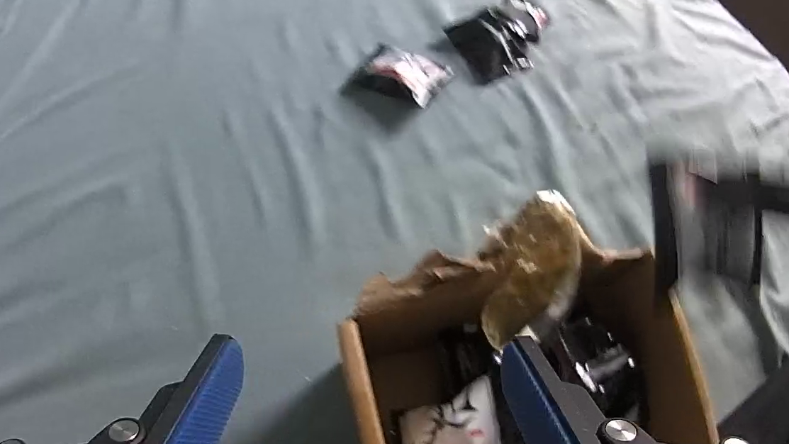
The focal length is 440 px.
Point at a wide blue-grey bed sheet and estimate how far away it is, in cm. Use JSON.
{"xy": [132, 158], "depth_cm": 30.3}
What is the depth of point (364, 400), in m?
0.158
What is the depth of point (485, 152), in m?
0.308
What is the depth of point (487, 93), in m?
0.336
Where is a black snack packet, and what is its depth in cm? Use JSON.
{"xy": [392, 71], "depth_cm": 31.8}
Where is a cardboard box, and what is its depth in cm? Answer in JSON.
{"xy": [388, 347], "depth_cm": 22.3}
